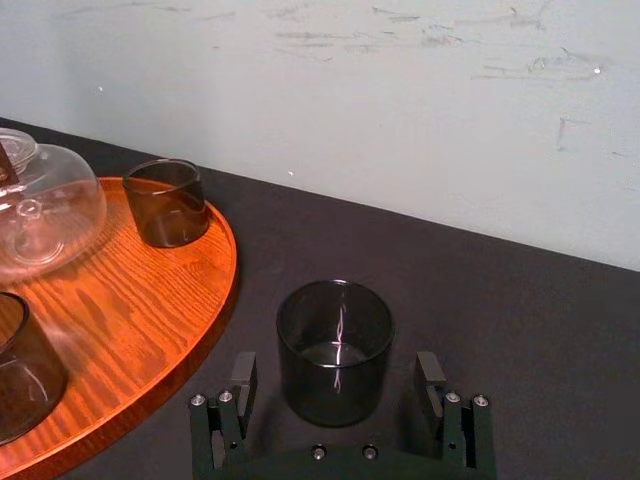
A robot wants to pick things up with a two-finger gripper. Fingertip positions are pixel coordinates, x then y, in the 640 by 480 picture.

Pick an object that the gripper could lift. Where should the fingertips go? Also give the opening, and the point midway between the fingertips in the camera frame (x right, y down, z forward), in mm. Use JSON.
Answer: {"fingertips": [[262, 348], [406, 355]], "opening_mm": 87, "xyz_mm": [7, 64, 236]}

